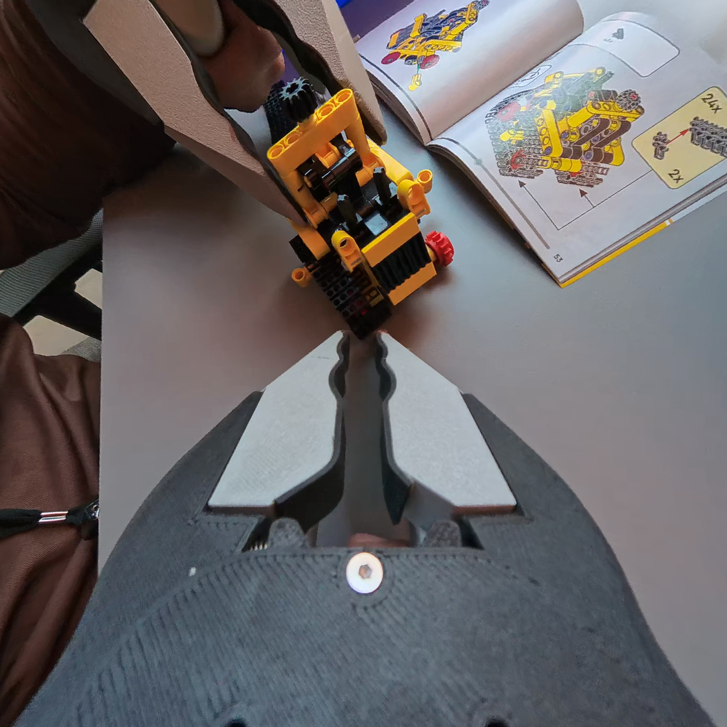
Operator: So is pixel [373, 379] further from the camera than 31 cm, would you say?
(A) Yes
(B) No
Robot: (B) No
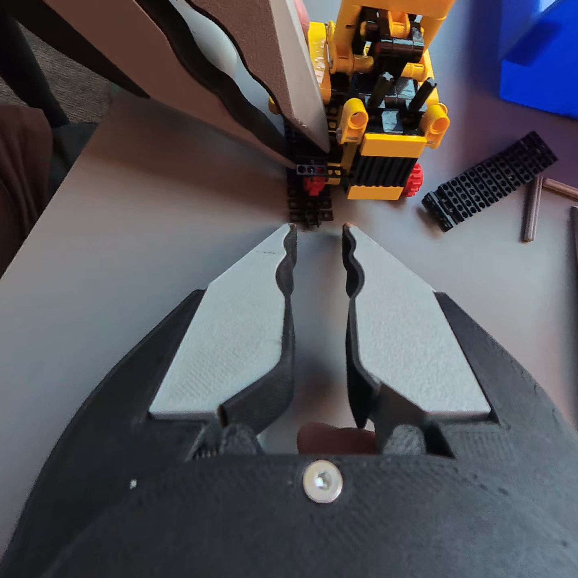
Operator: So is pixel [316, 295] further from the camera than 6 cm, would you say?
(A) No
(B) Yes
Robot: (B) Yes
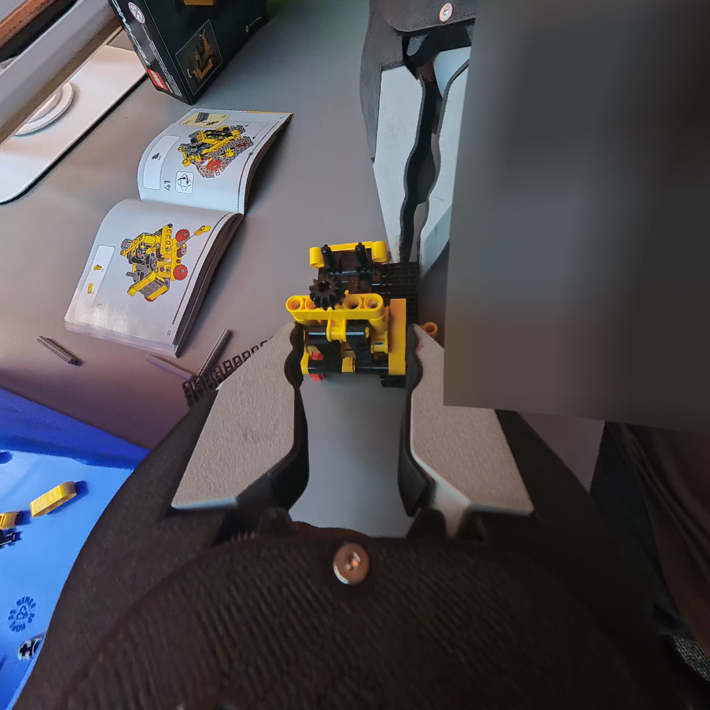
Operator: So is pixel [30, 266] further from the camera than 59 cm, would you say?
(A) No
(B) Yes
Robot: (A) No
